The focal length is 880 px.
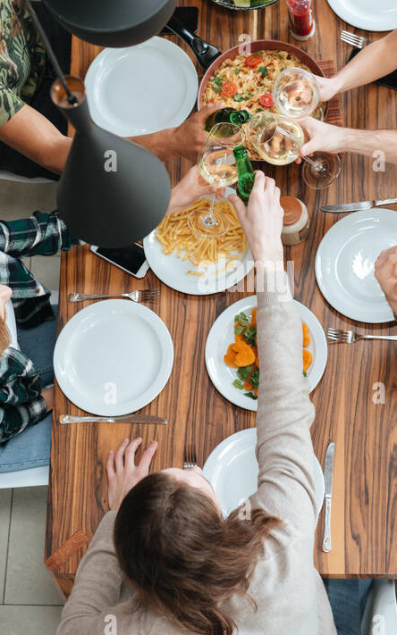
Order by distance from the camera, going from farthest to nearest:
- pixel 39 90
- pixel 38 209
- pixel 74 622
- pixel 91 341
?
pixel 38 209 > pixel 39 90 > pixel 91 341 > pixel 74 622

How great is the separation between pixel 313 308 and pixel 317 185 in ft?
0.97

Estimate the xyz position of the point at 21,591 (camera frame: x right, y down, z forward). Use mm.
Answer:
(-558, 870, 2825)

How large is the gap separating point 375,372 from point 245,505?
480mm

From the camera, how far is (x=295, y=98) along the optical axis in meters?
1.97

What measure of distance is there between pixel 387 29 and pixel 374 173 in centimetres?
37

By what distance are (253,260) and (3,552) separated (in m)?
1.48

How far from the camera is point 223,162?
1.95 m

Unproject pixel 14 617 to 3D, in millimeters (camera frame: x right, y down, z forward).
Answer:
(-577, 947, 2810)

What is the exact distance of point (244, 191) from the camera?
1942mm

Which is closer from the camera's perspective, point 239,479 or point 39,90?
point 239,479

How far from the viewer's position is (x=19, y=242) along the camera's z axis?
86.7 inches

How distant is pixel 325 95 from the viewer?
203cm

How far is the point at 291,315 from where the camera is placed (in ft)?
5.71

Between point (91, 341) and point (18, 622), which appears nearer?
point (91, 341)

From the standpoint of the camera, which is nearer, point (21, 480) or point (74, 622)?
point (74, 622)

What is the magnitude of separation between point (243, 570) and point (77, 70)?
4.32ft

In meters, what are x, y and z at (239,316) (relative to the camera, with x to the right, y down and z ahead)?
(0.09, 0.00, 1.96)

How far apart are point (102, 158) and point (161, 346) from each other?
2.57 feet

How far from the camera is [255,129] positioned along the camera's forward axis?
77.0 inches

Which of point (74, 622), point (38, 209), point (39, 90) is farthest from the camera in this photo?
point (38, 209)

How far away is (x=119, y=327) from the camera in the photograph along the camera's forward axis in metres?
2.02

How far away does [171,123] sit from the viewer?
2.13 m
